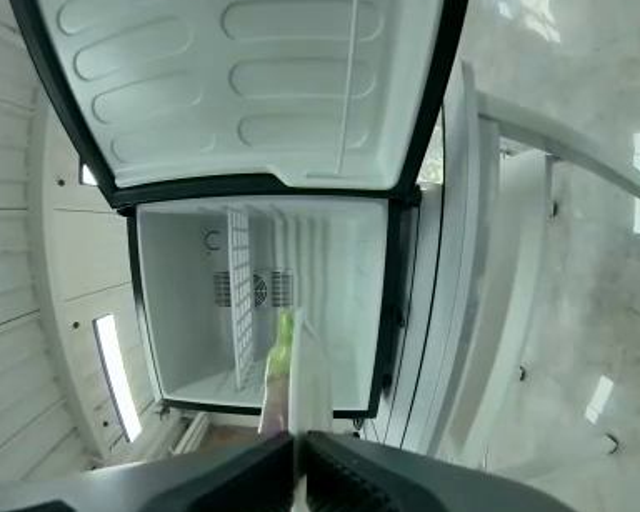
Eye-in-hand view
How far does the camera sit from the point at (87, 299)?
1742 millimeters.
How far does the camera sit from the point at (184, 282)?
522 millimeters.
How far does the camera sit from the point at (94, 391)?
1585 millimeters.
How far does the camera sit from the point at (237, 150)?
314 millimeters.
